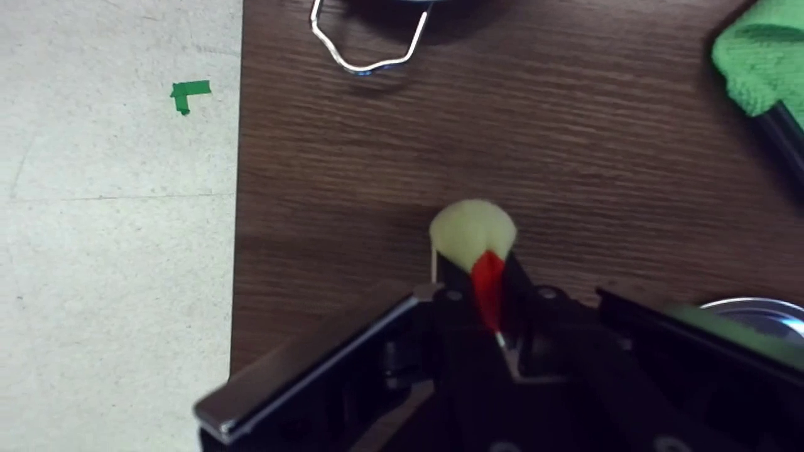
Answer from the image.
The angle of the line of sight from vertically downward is 15 deg.
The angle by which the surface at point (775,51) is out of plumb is 84 deg.
